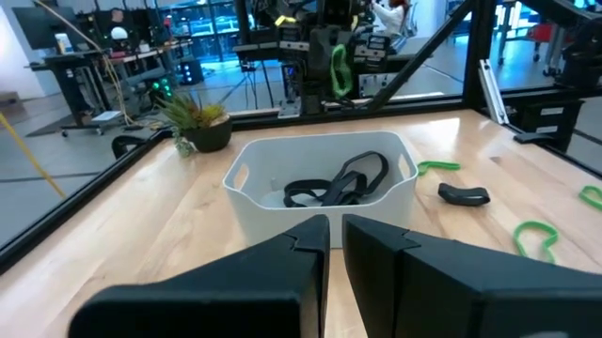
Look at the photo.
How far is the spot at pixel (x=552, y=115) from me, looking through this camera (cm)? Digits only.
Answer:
67.4
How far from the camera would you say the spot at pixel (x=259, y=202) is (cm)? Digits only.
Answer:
41.0
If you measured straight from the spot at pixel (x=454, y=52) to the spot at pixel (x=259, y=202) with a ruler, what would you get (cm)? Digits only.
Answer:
361.4
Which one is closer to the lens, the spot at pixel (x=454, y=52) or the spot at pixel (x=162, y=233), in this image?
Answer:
spot at pixel (x=162, y=233)
